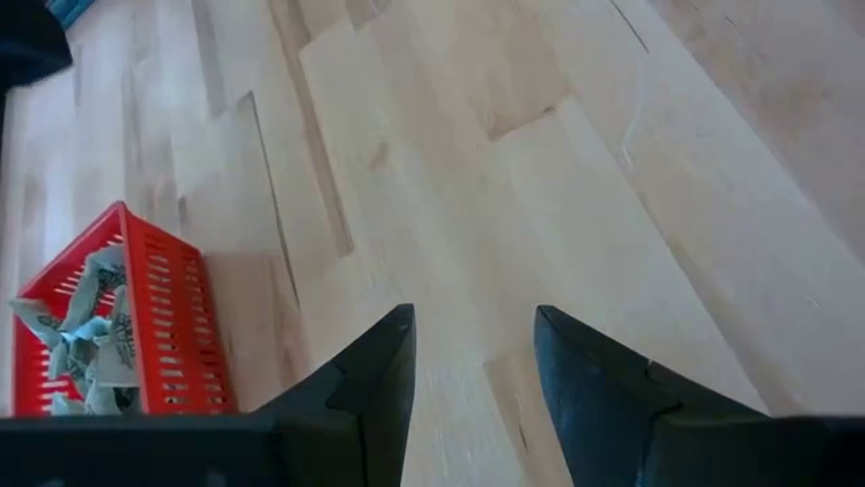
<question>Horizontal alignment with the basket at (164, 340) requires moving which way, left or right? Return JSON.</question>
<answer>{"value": "left"}</answer>
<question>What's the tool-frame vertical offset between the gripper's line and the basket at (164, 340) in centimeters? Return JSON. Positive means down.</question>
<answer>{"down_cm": 6.3}</answer>
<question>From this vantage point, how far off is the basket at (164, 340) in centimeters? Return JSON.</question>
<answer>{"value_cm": 21.9}</answer>
